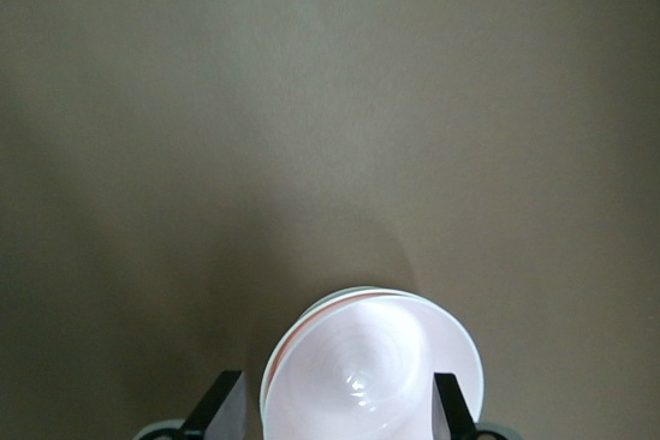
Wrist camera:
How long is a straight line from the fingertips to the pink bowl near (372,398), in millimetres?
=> 124
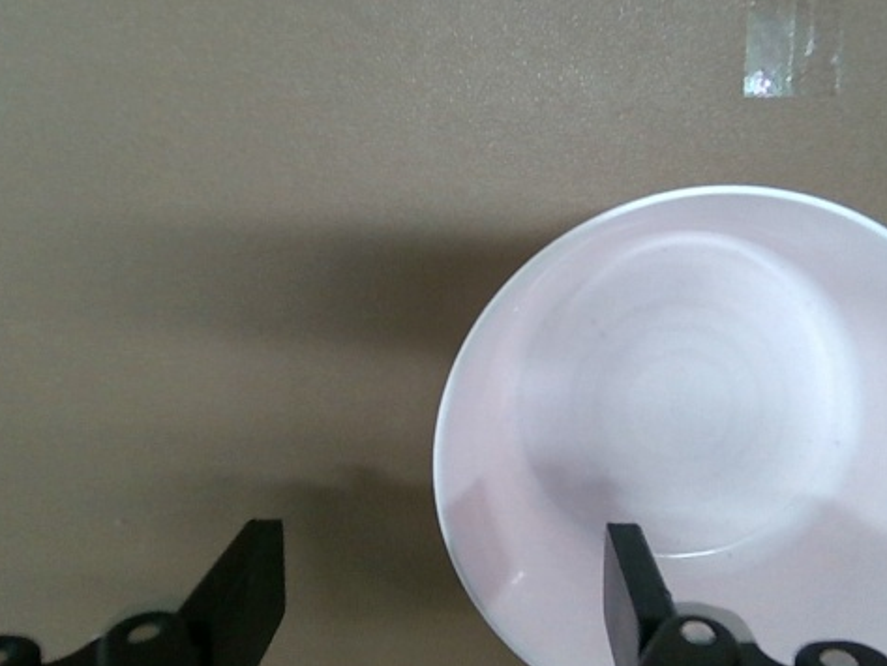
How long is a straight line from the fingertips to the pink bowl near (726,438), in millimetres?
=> 82
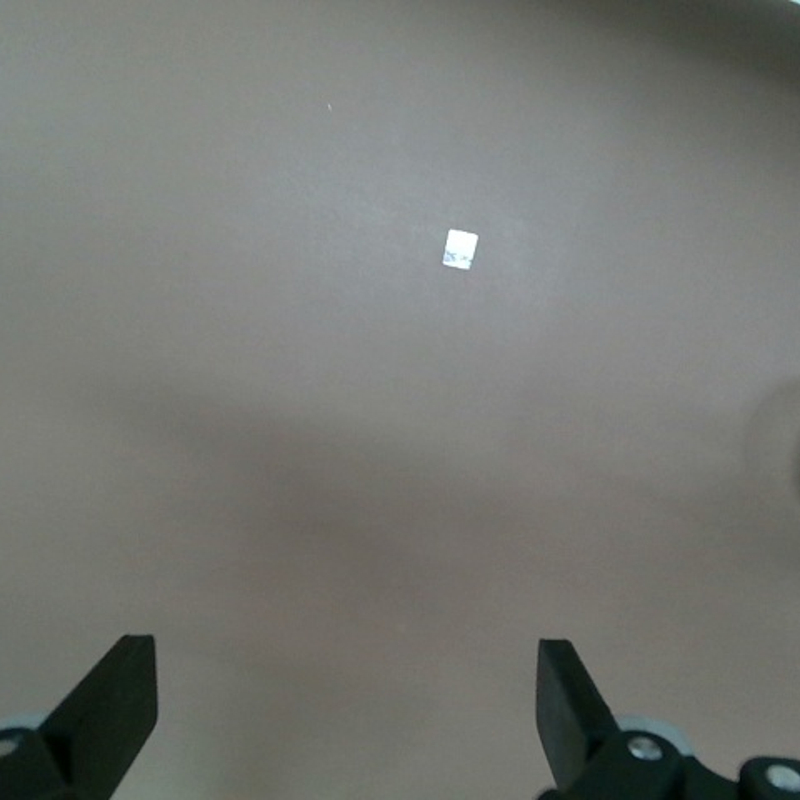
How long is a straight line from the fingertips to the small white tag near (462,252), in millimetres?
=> 445
